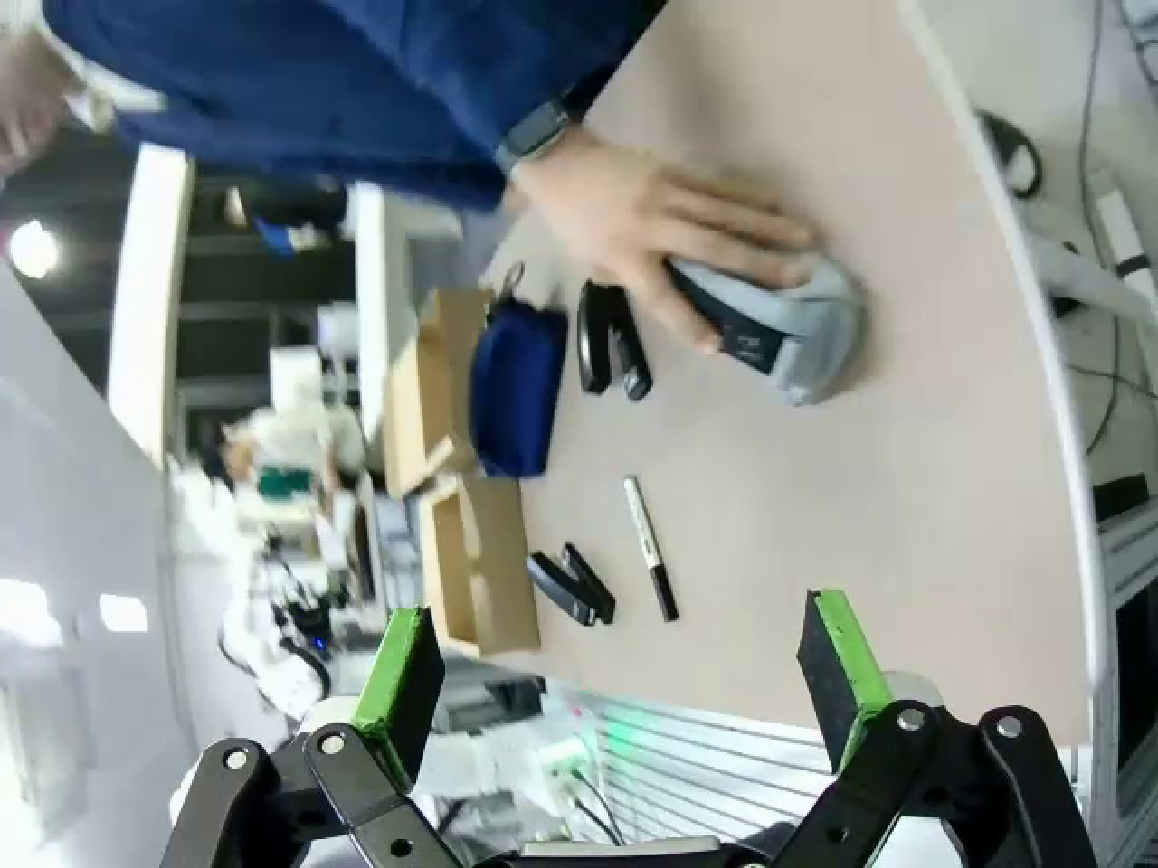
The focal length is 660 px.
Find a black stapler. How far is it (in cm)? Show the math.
Pixel: (605, 311)
Edges: (577, 345), (640, 338)
Size in the image = √((640 - 577)² + (345 - 338)²) = 63 px
Real size ≈ 5.9 cm
Distance from the camera = focal length × real size / size in the image = 660 × 5.9 / 63 = 61.8 cm
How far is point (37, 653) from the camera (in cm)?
215.7
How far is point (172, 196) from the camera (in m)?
4.834
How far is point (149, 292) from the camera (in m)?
4.843
